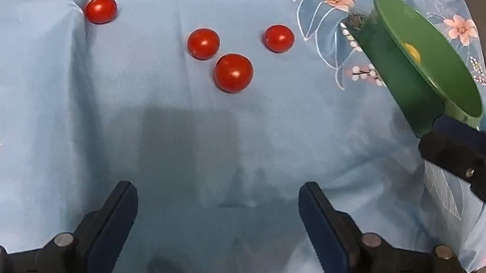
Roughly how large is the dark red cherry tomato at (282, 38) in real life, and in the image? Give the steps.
Real size ≈ 3.1 cm
Opposite edges: (263, 38), (294, 38)
Size in the image = 294 - 263 = 31 px
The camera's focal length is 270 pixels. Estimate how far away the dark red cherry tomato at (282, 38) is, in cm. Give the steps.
Depth = focal length * real size / size in the image = 270 * 3.1 / 31 = 27.0 cm
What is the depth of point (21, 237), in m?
0.12
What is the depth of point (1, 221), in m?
0.12
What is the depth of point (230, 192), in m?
0.18
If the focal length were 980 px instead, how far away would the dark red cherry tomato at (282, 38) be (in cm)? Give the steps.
Depth = focal length * real size / size in the image = 980 * 3.1 / 31 = 98.0 cm
